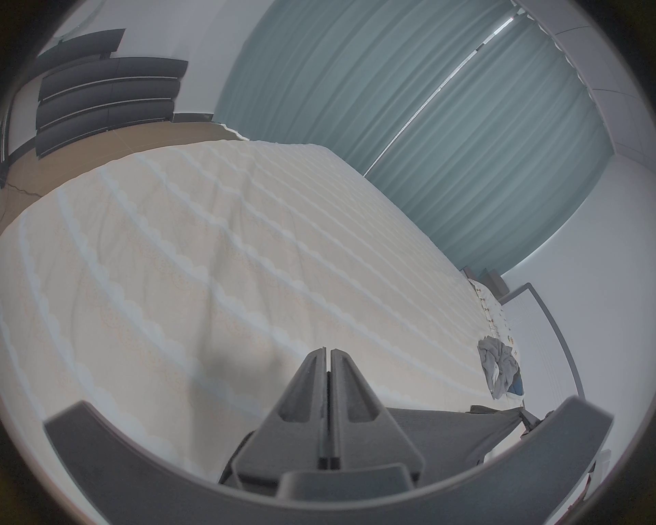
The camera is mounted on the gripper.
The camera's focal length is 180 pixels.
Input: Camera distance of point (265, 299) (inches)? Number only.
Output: 7.9
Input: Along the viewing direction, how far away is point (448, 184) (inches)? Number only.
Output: 46.8
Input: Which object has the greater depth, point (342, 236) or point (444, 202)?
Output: point (444, 202)
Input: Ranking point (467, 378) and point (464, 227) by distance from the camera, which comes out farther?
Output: point (464, 227)
